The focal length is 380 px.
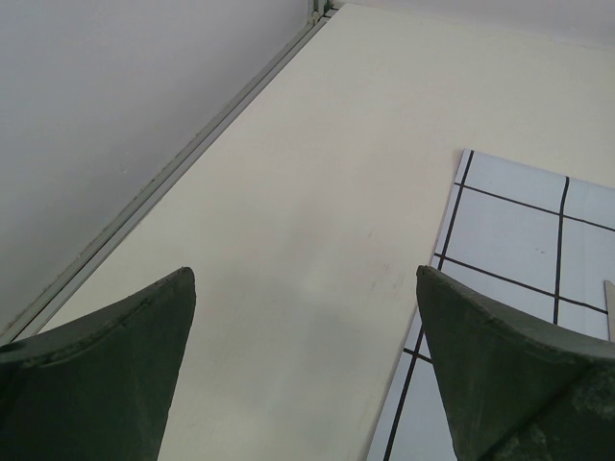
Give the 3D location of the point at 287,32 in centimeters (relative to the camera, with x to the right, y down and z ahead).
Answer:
(-3.2, -28.7, 53.5)

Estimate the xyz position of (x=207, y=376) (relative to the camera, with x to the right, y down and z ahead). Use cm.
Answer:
(-6.6, 9.4, 23.9)

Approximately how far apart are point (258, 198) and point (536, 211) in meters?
0.24

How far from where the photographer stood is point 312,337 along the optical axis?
0.25 m

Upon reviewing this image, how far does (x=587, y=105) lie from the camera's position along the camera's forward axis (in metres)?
0.41

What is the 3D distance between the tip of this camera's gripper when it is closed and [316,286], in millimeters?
130

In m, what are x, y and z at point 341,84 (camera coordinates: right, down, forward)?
(0.036, -0.170, 0.434)

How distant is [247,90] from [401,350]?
37.4 cm

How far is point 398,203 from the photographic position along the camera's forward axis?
32.5cm

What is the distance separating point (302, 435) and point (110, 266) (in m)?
0.19

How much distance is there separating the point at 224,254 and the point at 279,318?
71mm

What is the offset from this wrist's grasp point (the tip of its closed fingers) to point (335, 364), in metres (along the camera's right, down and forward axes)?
(0.019, 0.068, 0.094)

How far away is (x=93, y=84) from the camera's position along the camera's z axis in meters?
0.29

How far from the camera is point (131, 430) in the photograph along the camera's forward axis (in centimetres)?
9.6

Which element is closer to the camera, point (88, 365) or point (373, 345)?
point (88, 365)

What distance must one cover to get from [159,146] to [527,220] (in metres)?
0.35

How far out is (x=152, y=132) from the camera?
0.37 meters

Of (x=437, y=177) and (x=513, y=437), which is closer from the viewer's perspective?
(x=513, y=437)

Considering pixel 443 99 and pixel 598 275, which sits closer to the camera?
pixel 598 275

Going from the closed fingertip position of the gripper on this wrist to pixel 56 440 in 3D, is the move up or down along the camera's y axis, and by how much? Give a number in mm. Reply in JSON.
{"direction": "down", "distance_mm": 21}

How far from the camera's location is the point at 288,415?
0.23 m

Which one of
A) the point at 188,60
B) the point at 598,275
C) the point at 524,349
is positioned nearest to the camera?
the point at 524,349

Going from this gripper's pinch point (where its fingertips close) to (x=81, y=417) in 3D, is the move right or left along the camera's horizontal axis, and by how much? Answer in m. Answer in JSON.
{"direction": "left", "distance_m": 0.045}

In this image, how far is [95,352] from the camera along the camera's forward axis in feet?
0.26

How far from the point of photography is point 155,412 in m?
0.11

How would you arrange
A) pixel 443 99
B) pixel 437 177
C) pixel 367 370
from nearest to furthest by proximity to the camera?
pixel 367 370 → pixel 437 177 → pixel 443 99

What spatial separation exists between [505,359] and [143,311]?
9.3cm
